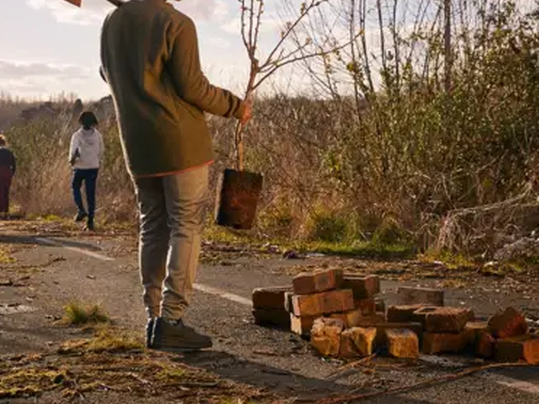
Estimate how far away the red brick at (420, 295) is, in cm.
670.3
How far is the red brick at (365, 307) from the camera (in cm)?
666.0
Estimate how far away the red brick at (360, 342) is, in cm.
580.5
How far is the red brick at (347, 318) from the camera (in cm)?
632.8
